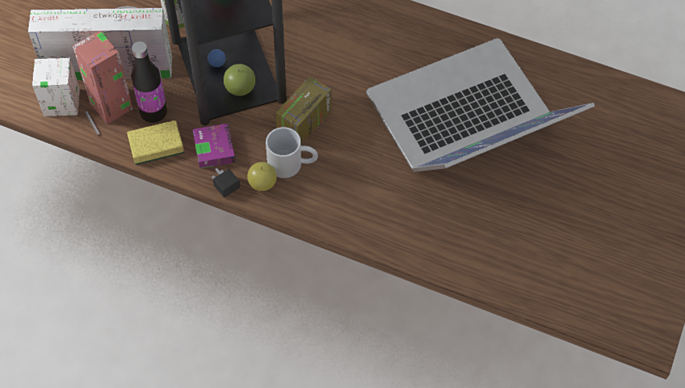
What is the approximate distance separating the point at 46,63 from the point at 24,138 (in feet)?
2.723

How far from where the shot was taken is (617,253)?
2.392 meters

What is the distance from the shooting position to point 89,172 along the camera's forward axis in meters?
3.193

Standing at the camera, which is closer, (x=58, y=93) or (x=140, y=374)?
(x=58, y=93)

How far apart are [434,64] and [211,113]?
0.515m

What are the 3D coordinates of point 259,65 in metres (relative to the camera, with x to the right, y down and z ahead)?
(-0.187, -0.289, 2.609)

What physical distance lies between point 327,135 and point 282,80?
6.12 inches

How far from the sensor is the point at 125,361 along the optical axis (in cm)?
291.7

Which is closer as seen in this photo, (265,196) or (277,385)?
(265,196)

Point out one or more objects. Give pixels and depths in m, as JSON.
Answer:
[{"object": "bottle", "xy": [147, 86], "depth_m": 2.416}, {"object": "ball", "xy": [216, 58], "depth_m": 2.574}]

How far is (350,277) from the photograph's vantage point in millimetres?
3045

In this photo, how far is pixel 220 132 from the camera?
2491 mm

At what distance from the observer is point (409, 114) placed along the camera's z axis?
2.542 meters

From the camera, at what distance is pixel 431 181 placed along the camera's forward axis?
2.471 m

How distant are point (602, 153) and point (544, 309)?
1.324 feet

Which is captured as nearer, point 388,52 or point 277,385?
point 388,52

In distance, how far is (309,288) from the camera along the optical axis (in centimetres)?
302.7

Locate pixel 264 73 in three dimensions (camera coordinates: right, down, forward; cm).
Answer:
(-17.5, -26.9, 259.8)
